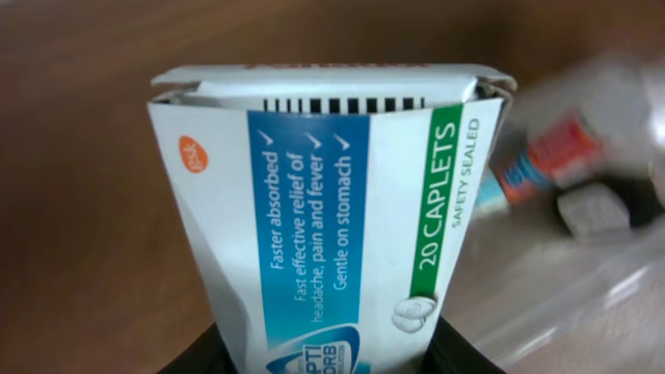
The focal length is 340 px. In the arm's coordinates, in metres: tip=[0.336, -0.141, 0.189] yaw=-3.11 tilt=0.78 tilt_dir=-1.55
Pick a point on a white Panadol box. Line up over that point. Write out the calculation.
White Panadol box: at (324, 156)
Going straight down, the gripper lands at: (330, 307)
Gap right in the image ≈ -0.001 m
Gap up in the image ≈ 0.021 m
Image right, in the arm's axes = (cos(yaw), sin(yaw)) = (cos(-3.11), sin(-3.11)) = (-1.000, -0.032)
Image up, in the arm's axes = (-sin(yaw), cos(yaw)) = (0.032, -1.000)
Move = gap right × image right + gap up × image up = -0.001 × (-1.000, -0.032) + 0.021 × (0.032, -1.000) = (0.002, -0.021) m
New position = tip + move = (0.336, -0.141) + (0.002, -0.021) = (0.338, -0.162) m
Length of the move = √(0.002² + (-0.021)²) = 0.021 m
Lined up before the move (within 0.02 m)? 0.021 ≥ 0.02, so no
